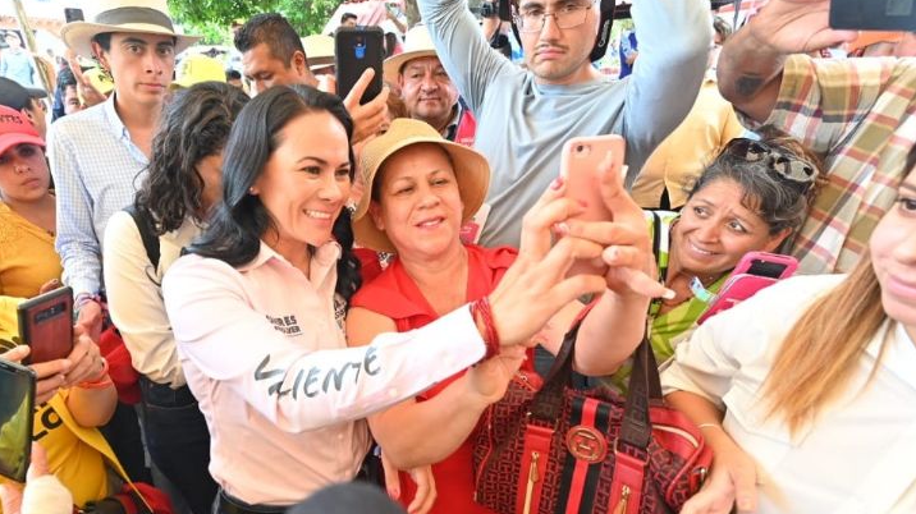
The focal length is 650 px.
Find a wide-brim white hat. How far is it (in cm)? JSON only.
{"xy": [123, 15], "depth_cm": 154.5}
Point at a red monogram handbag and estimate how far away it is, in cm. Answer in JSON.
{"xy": [601, 476], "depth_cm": 75.9}
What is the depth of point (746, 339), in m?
0.756
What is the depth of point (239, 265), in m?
0.840
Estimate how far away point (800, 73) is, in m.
0.977
